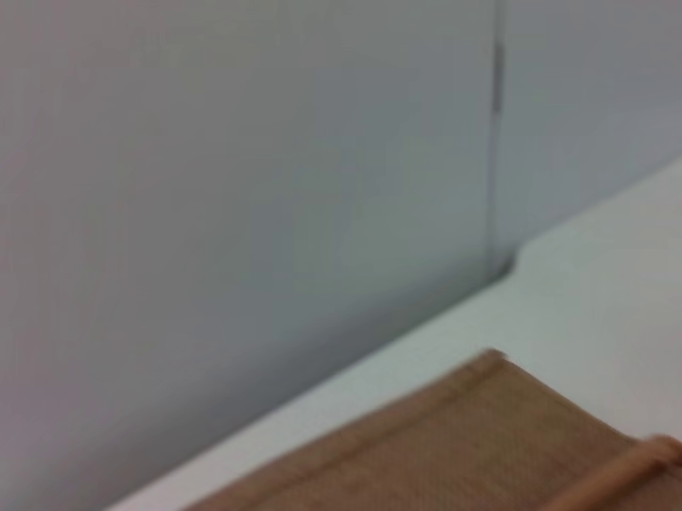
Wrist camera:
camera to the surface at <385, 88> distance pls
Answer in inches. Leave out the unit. 14.3
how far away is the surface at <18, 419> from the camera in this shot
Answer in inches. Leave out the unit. 12.5
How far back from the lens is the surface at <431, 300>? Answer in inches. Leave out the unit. 18.3
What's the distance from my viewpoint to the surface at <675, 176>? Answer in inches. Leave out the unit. 23.5
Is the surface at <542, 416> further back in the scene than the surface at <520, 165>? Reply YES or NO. NO
